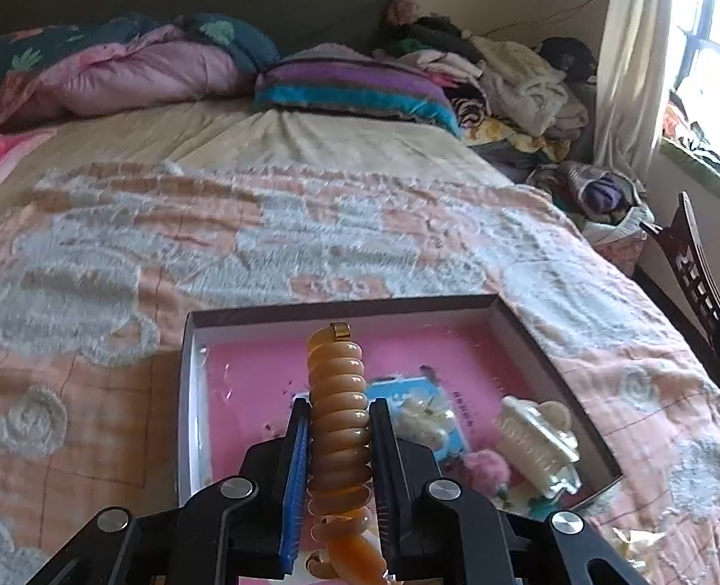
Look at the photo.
Need the closer of the surface at <208, 103> and the surface at <562, 181> to the camera.
Answer:
The surface at <208, 103>
What is the distance between the camera and the surface at <84, 137>?
Answer:
77.0cm
Which one is closer to the lens, the surface at <497, 336> or the surface at <643, 470>, in this image?
Answer:
The surface at <643, 470>
depth from camera for the surface at <185, 192>
Answer:
53.2cm
For this image, determine the depth of the surface at <253, 286>.
Answer:
40.3cm
how far apart the surface at <497, 336> and the surface at <84, 137>
Answer:
99.4cm
What is the distance between the surface at <562, 181> and the surface at <643, 470>, measured point to point?
Answer:
145.9cm
